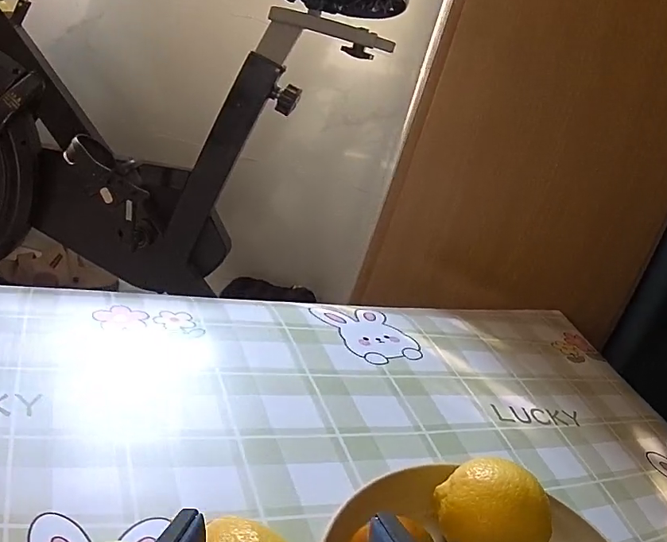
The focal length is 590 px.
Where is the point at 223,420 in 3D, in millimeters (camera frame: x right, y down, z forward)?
(-65, 87, 340)

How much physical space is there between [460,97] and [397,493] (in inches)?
16.93

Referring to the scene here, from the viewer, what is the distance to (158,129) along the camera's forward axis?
50.29 inches

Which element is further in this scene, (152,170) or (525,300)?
(152,170)

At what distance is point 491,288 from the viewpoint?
675 mm

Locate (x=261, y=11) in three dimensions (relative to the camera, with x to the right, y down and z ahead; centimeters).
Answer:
(-13.8, -54.8, 115.5)

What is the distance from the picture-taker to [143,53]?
3.958ft

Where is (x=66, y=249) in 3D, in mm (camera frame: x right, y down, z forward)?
(-548, -59, 1149)

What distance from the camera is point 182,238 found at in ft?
3.405

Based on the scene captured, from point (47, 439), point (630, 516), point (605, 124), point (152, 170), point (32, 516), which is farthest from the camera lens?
point (152, 170)

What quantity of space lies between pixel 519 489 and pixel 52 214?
104.6 centimetres

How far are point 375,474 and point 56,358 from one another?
8.33 inches

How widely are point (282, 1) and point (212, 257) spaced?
0.551m

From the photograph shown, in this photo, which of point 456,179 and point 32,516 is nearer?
point 32,516

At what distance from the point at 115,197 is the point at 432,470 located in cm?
66.6

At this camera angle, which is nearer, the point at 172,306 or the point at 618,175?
the point at 172,306

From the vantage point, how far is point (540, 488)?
0.907 feet

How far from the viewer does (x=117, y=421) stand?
12.25 inches

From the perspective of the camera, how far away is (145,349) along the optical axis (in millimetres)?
379

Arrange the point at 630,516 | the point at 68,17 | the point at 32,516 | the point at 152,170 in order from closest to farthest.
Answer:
the point at 32,516 → the point at 630,516 → the point at 152,170 → the point at 68,17

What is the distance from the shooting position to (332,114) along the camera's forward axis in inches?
51.53

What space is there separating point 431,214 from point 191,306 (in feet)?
1.008

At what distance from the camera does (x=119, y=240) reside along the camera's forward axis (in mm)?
1062
